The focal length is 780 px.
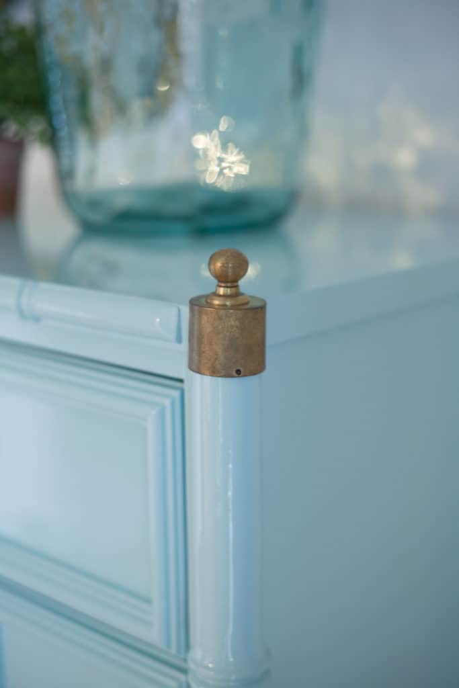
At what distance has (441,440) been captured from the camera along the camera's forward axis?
0.52 metres

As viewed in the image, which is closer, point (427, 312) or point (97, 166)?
point (427, 312)

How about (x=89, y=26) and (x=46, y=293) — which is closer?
(x=46, y=293)

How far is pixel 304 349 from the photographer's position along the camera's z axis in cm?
40

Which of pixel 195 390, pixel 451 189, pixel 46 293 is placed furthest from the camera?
pixel 451 189

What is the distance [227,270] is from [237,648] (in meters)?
0.18

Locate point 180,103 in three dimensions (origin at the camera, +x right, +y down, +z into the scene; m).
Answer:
(-0.04, -0.18, 0.57)

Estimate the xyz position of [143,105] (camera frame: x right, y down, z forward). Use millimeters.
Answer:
(-65, -180, 589)

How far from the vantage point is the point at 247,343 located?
1.06 ft

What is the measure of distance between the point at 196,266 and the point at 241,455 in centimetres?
17

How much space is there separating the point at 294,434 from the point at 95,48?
0.35 meters

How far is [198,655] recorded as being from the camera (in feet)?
1.23

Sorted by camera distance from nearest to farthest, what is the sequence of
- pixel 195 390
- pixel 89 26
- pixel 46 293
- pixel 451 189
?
pixel 195 390, pixel 46 293, pixel 89 26, pixel 451 189

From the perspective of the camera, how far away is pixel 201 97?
57 cm

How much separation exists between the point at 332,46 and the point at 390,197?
0.51 ft

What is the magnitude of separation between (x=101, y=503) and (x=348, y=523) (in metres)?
0.15

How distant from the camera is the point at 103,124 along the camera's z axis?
2.00 ft

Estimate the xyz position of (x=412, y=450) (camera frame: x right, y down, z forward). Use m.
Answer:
(0.12, 0.07, 0.50)

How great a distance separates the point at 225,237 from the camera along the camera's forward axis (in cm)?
61

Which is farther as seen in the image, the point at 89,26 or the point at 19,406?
the point at 89,26

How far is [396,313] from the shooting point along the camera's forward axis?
1.51 ft

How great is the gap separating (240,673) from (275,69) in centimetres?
43

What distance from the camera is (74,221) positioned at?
29.5 inches
